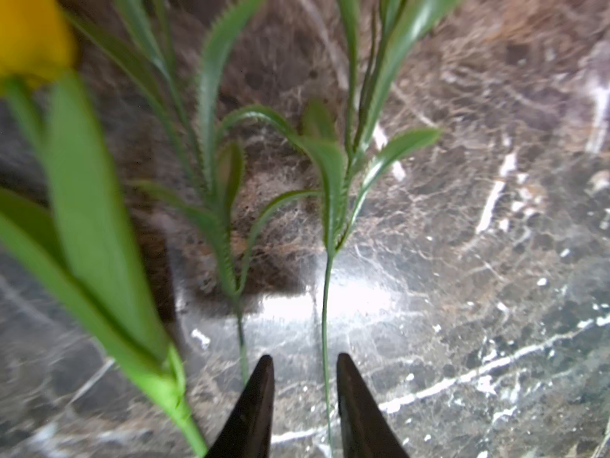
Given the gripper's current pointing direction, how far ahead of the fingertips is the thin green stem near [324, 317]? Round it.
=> 3 centimeters
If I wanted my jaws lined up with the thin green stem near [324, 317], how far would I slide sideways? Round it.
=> Right by 1 centimeter
